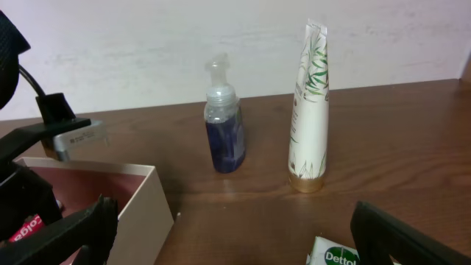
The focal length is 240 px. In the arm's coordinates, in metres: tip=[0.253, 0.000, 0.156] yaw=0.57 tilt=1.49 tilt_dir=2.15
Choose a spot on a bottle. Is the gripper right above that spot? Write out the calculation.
Bottle: at (223, 114)
Going straight down, the gripper lands: below the picture
Gap right in the picture ≈ -0.024 m
Gap up in the picture ≈ 0.230 m
Picture right, in the arm's axes = (cos(yaw), sin(yaw)) = (cos(0.57), sin(0.57)) = (0.842, 0.540)
Picture up, in the arm's axes = (-sin(yaw), cos(yaw)) = (-0.540, 0.842)
Move = gap right · picture right + gap up · picture up = -0.024 · (0.842, 0.540) + 0.230 · (-0.540, 0.842) = (-0.144, 0.181) m
Goal = tip + move = (0.253, 0.000) + (-0.144, 0.181) = (0.109, 0.181) m
Distance to move = √((-0.144)² + 0.181²) = 0.231 m
Lined up (within 0.02 m)? 0.231 ≥ 0.02, so no
